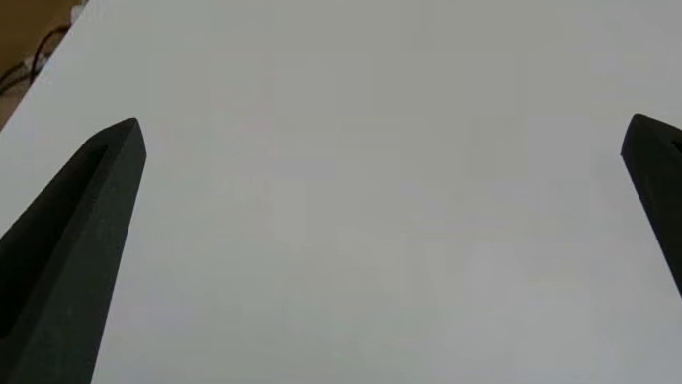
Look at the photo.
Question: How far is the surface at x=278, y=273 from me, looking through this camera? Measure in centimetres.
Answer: 38.3 cm.

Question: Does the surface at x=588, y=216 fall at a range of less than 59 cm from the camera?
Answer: Yes.

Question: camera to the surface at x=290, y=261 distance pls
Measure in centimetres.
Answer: 38.6 cm.

